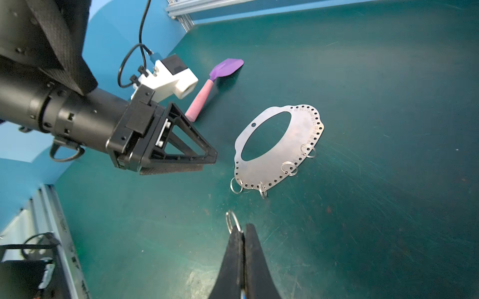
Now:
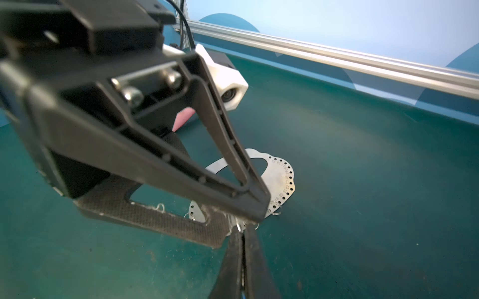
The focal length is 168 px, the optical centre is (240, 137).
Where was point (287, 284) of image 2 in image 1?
[317, 211]
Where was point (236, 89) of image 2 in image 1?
moved
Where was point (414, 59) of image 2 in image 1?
out of view
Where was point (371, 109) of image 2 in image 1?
[398, 16]
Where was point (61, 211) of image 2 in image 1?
[139, 196]
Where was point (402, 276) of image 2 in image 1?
[436, 183]
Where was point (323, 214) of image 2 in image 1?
[347, 147]
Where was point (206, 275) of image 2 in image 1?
[249, 217]
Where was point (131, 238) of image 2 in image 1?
[189, 203]
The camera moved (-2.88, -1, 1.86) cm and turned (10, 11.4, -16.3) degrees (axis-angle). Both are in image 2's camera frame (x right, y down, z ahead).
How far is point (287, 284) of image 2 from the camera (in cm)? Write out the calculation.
Same point in image 1: (317, 211)
Lens distortion: small, but non-square pixels can throw off triangulation
Depth ≈ 18.3 cm
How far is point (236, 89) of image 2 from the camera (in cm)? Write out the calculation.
Same point in image 1: it moved, so can't triangulate
Depth ≈ 11.5 cm
